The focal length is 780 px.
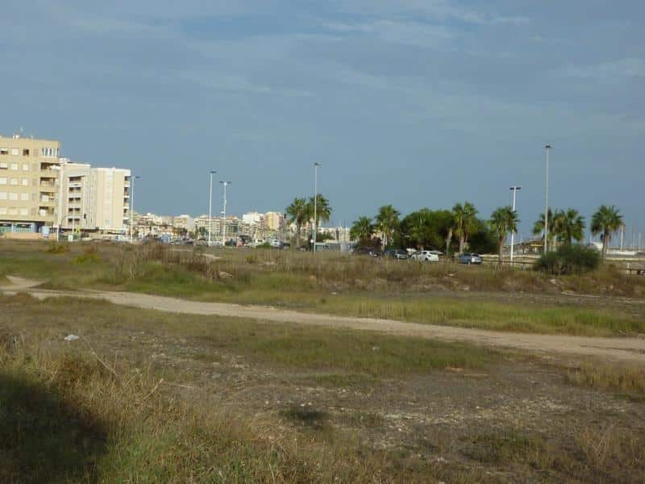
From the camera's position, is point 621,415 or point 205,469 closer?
point 205,469

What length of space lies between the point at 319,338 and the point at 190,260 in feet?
92.0

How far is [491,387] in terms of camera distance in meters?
16.2

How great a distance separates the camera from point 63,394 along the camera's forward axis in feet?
29.8

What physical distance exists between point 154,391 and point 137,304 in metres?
27.2

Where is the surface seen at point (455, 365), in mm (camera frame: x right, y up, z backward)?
(3292, -3033, -19188)

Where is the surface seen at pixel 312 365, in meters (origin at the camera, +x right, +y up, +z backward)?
(-0.23, -2.88, -18.08)

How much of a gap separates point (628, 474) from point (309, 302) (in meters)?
31.9

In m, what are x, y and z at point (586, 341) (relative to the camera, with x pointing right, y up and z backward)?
(9.49, -3.58, -27.95)

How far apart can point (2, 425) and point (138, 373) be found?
1.91 meters

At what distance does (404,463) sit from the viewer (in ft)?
30.6

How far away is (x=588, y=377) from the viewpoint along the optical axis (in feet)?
57.8

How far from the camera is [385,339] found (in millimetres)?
23875

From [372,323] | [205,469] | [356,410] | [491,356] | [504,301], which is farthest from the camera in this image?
[504,301]

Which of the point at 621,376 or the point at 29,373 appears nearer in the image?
the point at 29,373

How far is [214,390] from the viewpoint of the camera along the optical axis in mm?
12867

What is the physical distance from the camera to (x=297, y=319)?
31.8m

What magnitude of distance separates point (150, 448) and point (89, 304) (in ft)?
82.9

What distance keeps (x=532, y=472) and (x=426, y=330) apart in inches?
772

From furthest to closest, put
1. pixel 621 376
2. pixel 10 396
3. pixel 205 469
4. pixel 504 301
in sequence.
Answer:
1. pixel 504 301
2. pixel 621 376
3. pixel 10 396
4. pixel 205 469

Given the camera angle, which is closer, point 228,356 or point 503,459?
point 503,459

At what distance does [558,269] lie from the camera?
69188mm

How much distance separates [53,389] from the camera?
363 inches
